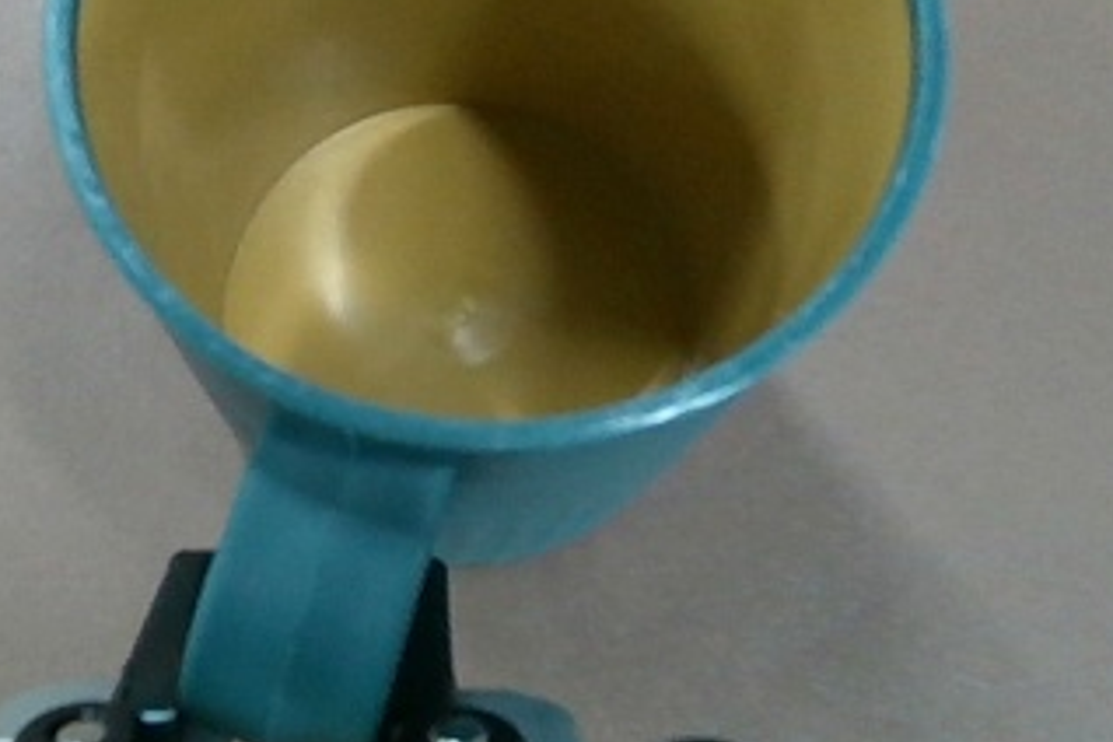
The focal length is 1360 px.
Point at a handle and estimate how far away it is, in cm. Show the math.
Position in the image: (334, 519)
Opposite edges: (215, 562), (409, 622)
Span in pixels = √((409 - 215)² + (622 - 562)²) = 203 px
Physical span ≈ 1.8 cm
Distance from the camera = focal length · physical span / span in pixels = 1360 · 1.8 / 203 = 12.1 cm
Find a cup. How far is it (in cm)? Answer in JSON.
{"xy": [498, 29], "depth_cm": 19.5}
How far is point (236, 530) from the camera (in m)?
0.119
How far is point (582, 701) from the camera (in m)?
0.194
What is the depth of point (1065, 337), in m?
0.212
